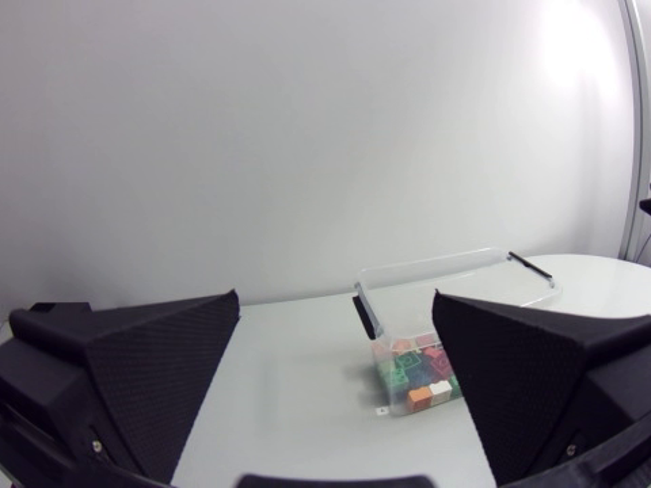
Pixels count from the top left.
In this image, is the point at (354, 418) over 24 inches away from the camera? no
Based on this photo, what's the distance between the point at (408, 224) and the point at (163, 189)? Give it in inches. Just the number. 23.4
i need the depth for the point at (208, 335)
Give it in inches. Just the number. 3.2
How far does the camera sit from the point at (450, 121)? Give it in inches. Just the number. 26.3
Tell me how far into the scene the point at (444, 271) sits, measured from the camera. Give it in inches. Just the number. 19.3
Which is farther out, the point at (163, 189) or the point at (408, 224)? point at (408, 224)
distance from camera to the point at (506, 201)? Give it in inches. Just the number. 30.2
